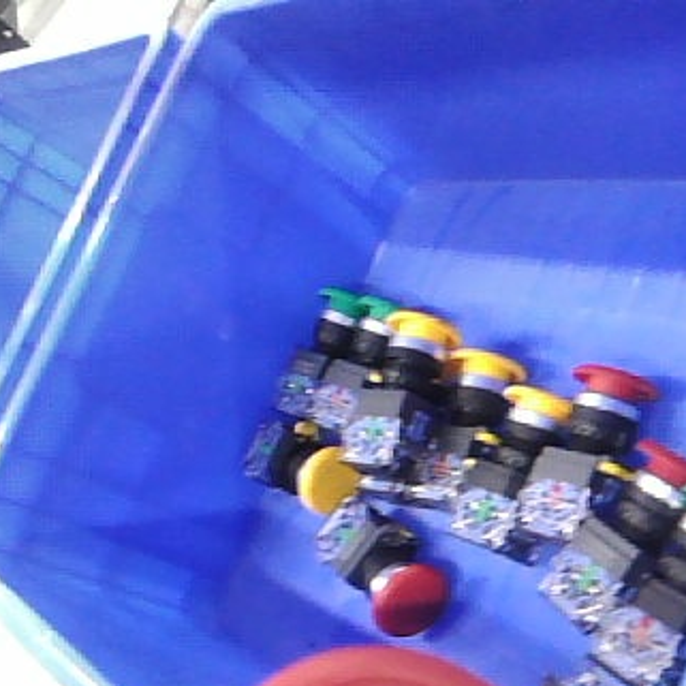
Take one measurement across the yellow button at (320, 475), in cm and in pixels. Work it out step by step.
True span ≈ 2.9 cm
Endpoints: (306, 459), (343, 501)
Span in the image = sqrt((343 - 306)^2 + (501 - 459)^2) = 56 px
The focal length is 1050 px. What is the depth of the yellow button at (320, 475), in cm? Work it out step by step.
Distance from the camera = focal length * true span / span in the image = 1050 * 2.9 / 56 = 54.4 cm
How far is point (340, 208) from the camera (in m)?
0.615
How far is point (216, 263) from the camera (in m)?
0.578
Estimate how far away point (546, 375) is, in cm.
50.4
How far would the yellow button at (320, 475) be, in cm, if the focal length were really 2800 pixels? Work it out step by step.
Distance from the camera = focal length * true span / span in the image = 2800 * 2.9 / 56 = 145.0 cm
